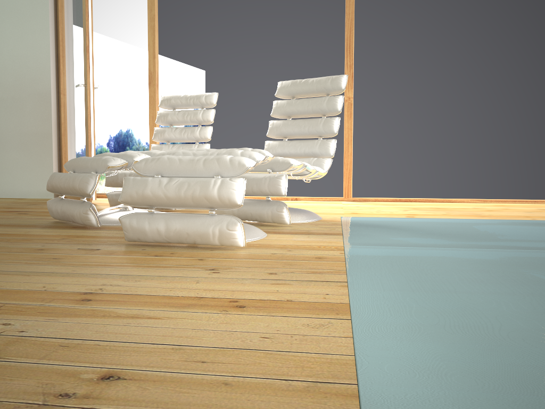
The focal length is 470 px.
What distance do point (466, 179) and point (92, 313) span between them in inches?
151

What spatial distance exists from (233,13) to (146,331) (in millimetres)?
3946

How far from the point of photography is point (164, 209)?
135 inches

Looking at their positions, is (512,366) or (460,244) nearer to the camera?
(512,366)

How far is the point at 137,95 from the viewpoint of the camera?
2514 cm

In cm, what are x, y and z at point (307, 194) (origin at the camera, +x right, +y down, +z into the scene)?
(33, 4, 446)

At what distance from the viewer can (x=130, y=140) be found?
24.8 m

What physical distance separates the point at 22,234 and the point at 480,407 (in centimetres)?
230

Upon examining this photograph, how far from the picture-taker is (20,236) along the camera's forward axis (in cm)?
232

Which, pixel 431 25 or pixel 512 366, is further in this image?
pixel 431 25

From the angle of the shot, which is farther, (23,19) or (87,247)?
(23,19)

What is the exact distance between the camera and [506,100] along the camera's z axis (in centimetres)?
417

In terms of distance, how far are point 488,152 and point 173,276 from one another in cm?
357

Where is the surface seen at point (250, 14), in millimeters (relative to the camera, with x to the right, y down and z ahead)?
(-202, -1646, 4422)

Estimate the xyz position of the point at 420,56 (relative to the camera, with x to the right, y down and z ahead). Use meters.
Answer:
(1.33, -1.21, 4.24)

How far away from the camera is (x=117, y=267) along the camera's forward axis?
1648 mm

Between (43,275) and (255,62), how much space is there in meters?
3.32

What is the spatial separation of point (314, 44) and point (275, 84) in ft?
1.68

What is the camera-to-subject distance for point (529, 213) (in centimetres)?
338

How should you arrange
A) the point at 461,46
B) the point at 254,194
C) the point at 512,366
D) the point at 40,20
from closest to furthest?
the point at 512,366
the point at 254,194
the point at 461,46
the point at 40,20

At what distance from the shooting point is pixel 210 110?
13.3 feet

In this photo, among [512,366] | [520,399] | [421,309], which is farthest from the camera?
[421,309]

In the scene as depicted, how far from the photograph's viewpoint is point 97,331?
102cm
